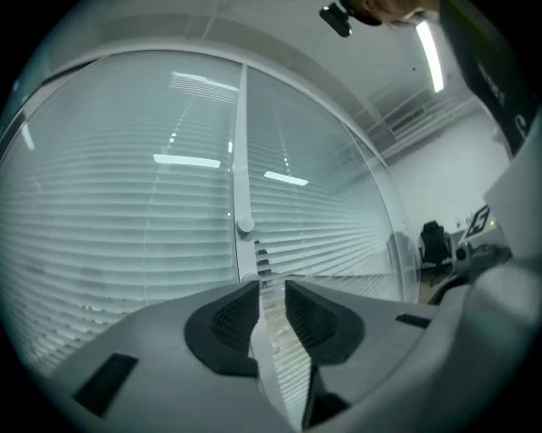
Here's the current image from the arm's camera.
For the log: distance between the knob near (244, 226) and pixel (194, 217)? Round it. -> 10cm.
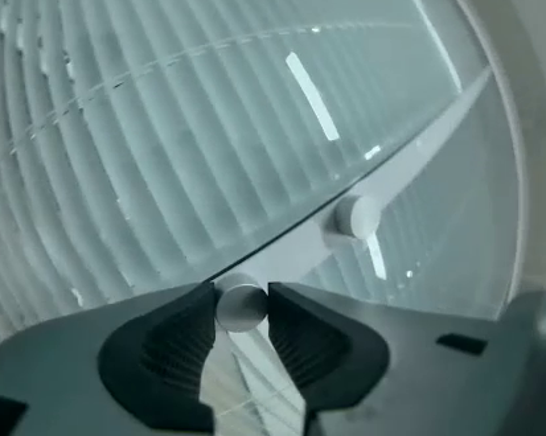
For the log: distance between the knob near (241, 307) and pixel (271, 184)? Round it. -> 9cm.
